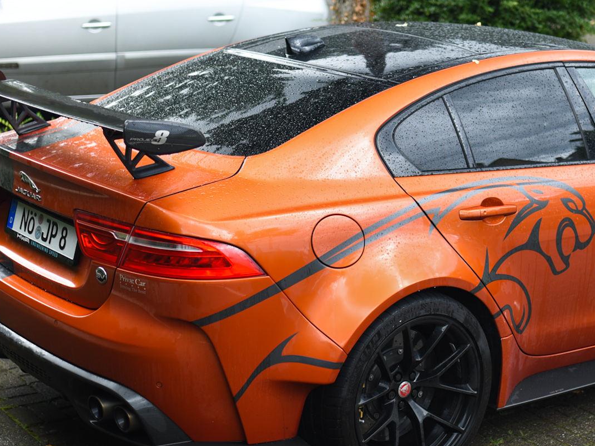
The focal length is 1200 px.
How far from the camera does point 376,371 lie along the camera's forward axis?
4.38 m

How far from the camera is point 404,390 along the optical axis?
4.44 metres

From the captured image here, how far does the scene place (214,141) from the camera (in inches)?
181

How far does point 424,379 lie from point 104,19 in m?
6.53

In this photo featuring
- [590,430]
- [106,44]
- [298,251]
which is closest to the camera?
[298,251]

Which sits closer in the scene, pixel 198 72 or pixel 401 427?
pixel 401 427

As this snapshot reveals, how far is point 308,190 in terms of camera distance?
4297 mm

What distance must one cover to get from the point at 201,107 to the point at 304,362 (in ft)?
4.19

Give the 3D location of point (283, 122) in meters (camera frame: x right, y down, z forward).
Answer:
(-0.05, -0.38, 4.60)

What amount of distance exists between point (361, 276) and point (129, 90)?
5.91 ft

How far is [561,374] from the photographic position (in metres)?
5.02

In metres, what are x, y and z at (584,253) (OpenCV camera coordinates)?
(1.19, 0.13, 4.89)

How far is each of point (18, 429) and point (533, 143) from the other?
7.94 feet

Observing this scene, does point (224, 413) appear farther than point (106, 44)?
No

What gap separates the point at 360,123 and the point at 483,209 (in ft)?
1.91

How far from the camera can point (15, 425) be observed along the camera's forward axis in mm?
5122

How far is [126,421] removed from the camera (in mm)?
4244

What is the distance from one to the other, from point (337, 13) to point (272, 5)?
140cm

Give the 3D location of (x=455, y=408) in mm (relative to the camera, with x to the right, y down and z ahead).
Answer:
(617, 724, 4642)

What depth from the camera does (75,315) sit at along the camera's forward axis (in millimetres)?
4402

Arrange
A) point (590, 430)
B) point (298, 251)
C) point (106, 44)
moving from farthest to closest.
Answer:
point (106, 44)
point (590, 430)
point (298, 251)

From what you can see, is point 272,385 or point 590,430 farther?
point 590,430

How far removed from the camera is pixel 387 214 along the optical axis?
4363 mm
